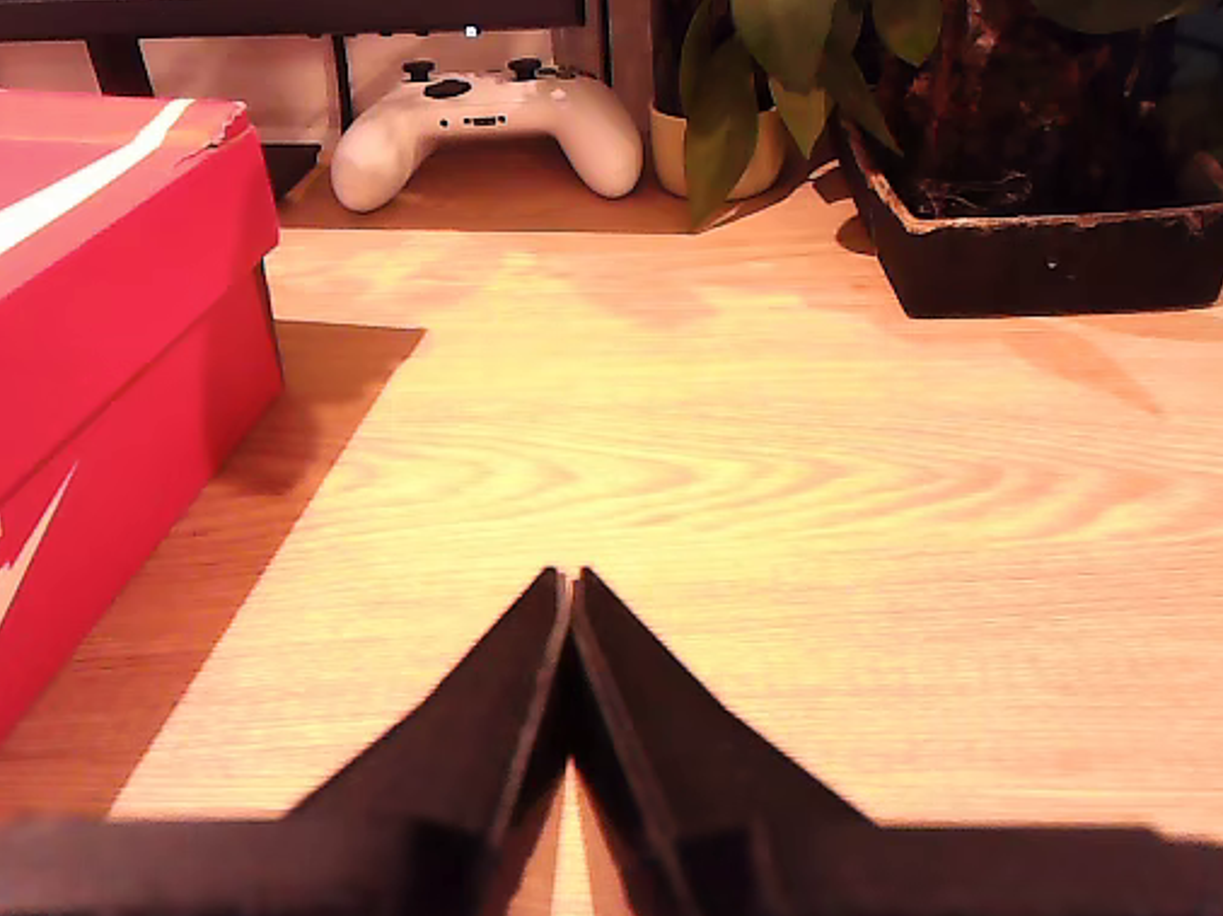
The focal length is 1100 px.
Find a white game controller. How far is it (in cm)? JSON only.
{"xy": [532, 97], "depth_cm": 54.9}
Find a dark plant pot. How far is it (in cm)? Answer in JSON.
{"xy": [1146, 259], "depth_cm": 40.5}
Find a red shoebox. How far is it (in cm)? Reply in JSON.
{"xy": [18, 325], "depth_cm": 26.7}
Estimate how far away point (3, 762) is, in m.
0.28
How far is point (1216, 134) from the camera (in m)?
0.44
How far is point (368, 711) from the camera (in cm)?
28.5
